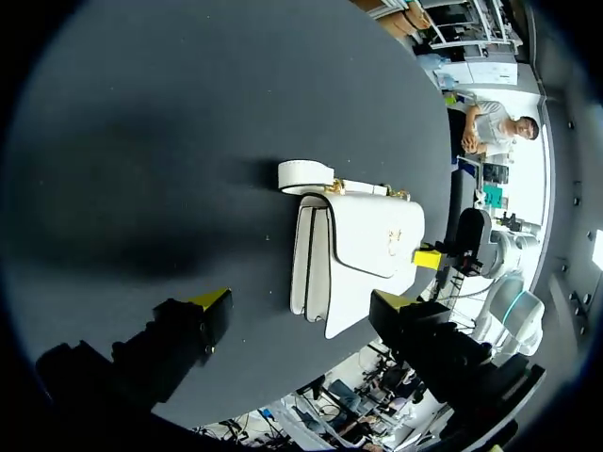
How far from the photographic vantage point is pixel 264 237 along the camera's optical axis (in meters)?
0.178

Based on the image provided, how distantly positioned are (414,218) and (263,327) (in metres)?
0.234

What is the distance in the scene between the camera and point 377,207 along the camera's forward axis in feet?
0.619

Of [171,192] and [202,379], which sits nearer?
[171,192]

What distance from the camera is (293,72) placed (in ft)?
0.517

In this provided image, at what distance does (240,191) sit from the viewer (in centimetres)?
15.6

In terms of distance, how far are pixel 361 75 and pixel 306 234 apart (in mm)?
232

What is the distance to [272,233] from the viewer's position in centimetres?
18.2

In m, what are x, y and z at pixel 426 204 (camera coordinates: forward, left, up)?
(0.410, -0.300, 0.046)

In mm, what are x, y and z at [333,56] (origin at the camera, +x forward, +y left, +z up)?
(179, -39, 208)

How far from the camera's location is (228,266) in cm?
16.1

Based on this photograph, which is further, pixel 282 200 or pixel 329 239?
pixel 282 200

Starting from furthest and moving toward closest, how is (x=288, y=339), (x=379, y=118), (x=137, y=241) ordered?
(x=379, y=118) > (x=288, y=339) > (x=137, y=241)

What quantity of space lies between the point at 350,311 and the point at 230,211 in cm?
14.5

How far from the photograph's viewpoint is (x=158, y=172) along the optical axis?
0.114 metres

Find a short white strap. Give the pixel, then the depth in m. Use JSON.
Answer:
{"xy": [307, 176], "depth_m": 0.142}

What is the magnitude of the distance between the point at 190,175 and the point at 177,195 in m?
0.018

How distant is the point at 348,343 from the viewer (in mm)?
315
